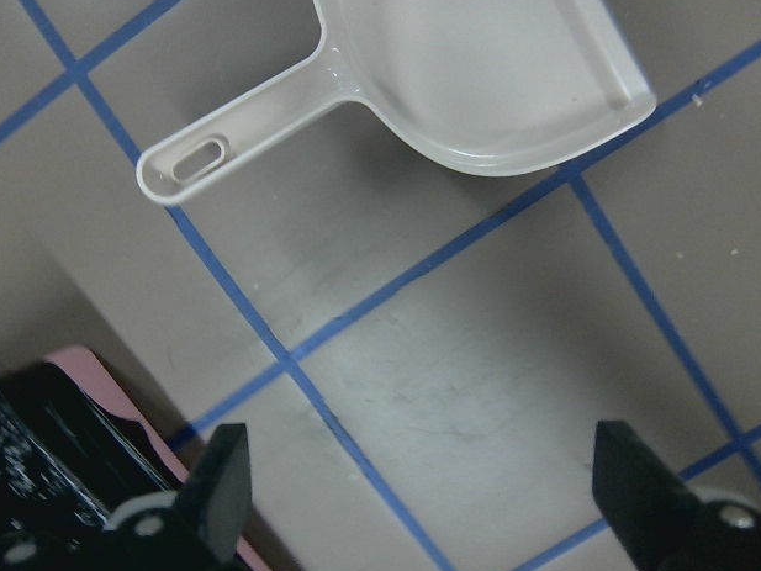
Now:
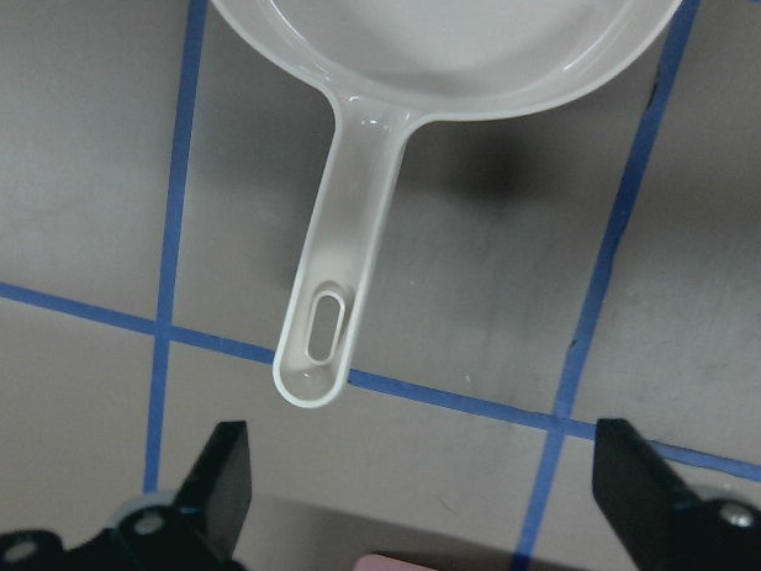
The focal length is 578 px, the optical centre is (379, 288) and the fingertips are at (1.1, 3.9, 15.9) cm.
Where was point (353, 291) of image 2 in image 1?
[236, 157]
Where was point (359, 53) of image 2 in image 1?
[364, 30]
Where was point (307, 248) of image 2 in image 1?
[228, 107]
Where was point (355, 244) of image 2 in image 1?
[259, 131]
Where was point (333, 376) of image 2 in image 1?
[180, 193]
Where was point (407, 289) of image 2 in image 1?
[268, 198]
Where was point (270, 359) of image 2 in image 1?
[135, 159]
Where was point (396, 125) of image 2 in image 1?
[346, 88]
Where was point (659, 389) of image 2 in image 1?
[363, 386]
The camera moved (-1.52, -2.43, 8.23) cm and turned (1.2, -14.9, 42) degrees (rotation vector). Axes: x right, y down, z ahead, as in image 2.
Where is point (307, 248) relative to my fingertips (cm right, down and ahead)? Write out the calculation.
In image 1: (228, 107)
Lens distortion: small
Without the rotation = (228, 107) rotated by (-1.2, 14.9, -42) degrees = (297, 216)
Disparity in y = 216 - 248 = -32 px
Pixels from centre = 216 - 288 = -72 px
Depth = (focal length * move down - pixels from centre * move ahead) / disparity = (578 * (-2.43) - (-72) * 8.23) / (-32) = (-1404.54 - (-592.56)) / (-32) = -811.98 / (-32) = 25.4 cm
Right of the camera = (x - centre x) * depth / focal length = (307 - 379) * 25.4 / 578 = -3.2 cm
Down from the camera = (y - centre y) * depth / focal length = (248 - 288) * 25.4 / 578 = -1.8 cm
Offset = (right, down, depth) - fingertips = (-3.2, -1.8, 25.4) - (1.1, 3.9, 15.9) = (-4.3, -5.7, 9.5) cm
Is that point where the fingertips would close? no
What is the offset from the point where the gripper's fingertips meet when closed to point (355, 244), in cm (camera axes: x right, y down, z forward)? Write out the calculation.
In image 1: (259, 131)
Lens distortion: small
Without the rotation = (259, 131) rotated by (-1.2, 14.9, -42) degrees = (332, 213)
Disparity in y = 213 - 244 = -31 px
Pixels from centre = 213 - 288 = -75 px
Depth = (focal length * move down - pixels from centre * move ahead) / disparity = (578 * (-2.43) - (-75) * 8.23) / (-31) = (-1404.54 - (-617.25)) / (-31) = -787.29 / (-31) = 25.4 cm
Right of the camera = (x - centre x) * depth / focal length = (355 - 379) * 25.4 / 578 = -1.1 cm
Down from the camera = (y - centre y) * depth / focal length = (244 - 288) * 25.4 / 578 = -1.9 cm
Offset = (right, down, depth) - fingertips = (-1.1, -1.9, 25.4) - (1.1, 3.9, 15.9) = (-2.2, -5.8, 9.5) cm
Is that point where the fingertips would close? no
